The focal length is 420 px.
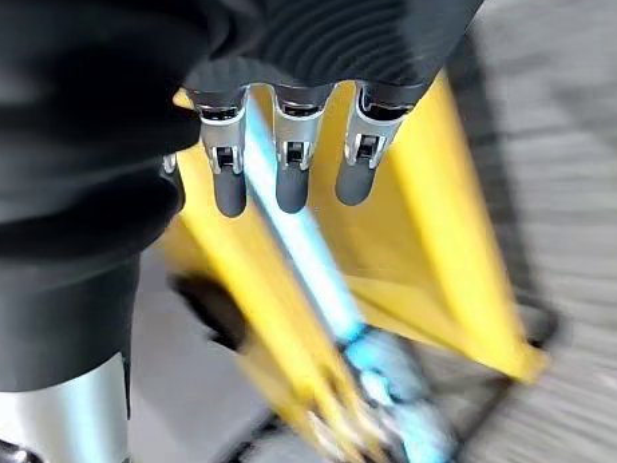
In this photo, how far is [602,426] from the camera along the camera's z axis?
99.0 cm

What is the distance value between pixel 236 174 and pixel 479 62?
73.1 cm

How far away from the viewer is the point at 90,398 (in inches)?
2.72

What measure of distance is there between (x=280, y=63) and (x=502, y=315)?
790 millimetres

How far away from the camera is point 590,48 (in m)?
0.658

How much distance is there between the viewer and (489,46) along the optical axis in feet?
2.479

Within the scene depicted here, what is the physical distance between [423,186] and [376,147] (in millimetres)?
614

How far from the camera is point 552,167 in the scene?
2.575ft

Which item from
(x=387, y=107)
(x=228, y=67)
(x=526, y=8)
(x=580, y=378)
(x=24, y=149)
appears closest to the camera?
(x=24, y=149)

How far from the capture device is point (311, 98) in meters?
0.148

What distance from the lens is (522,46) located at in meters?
0.721

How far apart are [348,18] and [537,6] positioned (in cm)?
73.7

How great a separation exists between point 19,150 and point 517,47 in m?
0.817

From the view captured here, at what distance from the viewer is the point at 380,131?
0.149 m

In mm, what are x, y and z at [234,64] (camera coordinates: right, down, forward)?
(-15, -34, 89)

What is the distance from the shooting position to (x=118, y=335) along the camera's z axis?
0.071m

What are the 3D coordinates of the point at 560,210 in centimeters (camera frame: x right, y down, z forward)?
(44.9, -3.4, 81.3)

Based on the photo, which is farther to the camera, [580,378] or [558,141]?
[580,378]

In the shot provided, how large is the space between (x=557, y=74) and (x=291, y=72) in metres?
0.750

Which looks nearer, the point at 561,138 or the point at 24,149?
the point at 24,149

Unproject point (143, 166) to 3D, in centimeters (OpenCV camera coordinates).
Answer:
(-2.4, -0.9, 6.1)

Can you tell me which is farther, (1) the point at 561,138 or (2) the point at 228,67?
(1) the point at 561,138

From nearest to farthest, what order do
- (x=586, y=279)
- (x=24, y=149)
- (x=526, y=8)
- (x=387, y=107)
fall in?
(x=24, y=149) < (x=387, y=107) < (x=526, y=8) < (x=586, y=279)
